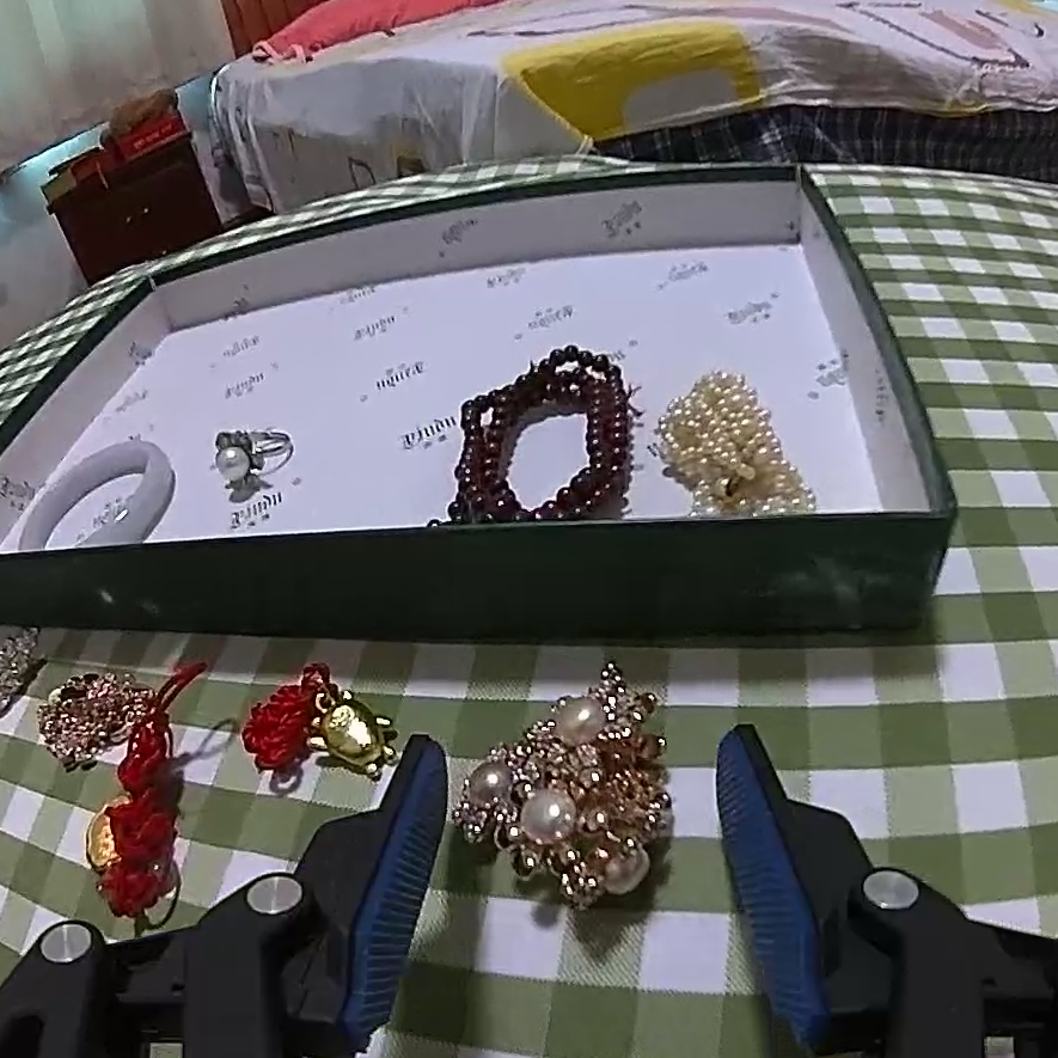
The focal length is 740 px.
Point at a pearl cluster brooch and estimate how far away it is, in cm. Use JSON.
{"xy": [717, 440], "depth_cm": 16.9}
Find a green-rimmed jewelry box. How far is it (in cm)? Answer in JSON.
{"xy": [352, 337], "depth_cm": 27.6}
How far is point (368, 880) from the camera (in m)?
0.082
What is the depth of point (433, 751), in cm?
11.4
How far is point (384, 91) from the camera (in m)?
0.592
